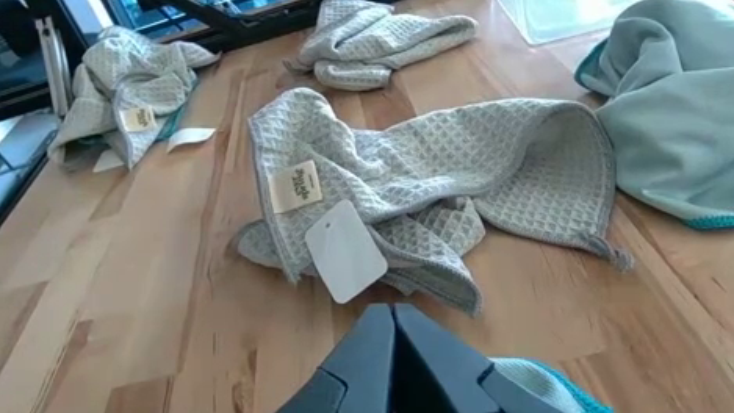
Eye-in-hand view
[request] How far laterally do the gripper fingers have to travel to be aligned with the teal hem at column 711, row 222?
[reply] 0.177 m right
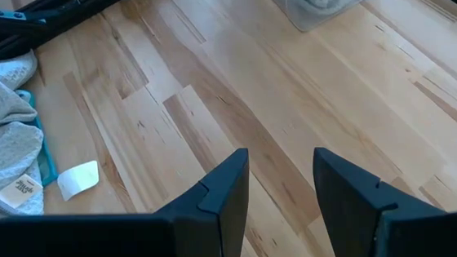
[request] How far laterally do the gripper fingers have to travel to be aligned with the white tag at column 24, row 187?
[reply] 0.274 m left
